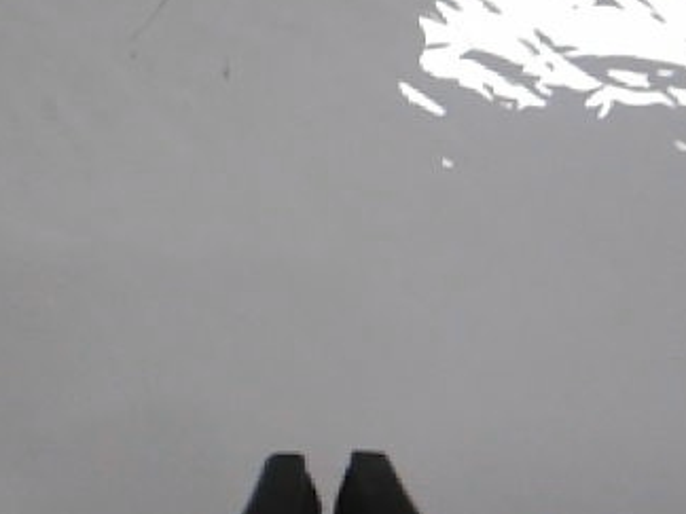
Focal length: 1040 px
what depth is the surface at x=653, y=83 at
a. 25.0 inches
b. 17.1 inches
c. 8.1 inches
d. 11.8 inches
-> c. 8.1 inches
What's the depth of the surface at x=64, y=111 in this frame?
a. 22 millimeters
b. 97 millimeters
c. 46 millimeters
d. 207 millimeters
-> d. 207 millimeters
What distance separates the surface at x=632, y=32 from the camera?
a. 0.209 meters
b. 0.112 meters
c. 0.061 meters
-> a. 0.209 meters
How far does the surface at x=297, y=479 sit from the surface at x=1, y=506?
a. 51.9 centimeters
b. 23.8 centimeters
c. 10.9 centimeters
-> c. 10.9 centimeters
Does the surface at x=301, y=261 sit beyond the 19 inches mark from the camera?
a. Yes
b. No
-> b. No
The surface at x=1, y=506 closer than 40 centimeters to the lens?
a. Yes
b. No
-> a. Yes
